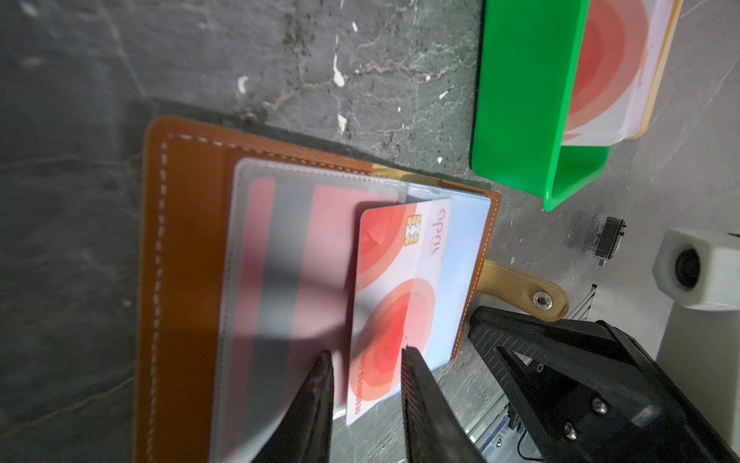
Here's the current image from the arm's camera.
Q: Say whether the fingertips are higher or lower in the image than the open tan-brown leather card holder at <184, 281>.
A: In the image, the fingertips appear lower than the open tan-brown leather card holder at <184, 281>.
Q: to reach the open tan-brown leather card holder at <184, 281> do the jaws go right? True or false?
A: False
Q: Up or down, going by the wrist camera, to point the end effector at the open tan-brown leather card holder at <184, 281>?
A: Looks like up.
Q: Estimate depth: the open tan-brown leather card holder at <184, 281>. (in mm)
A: 63 mm, roughly.
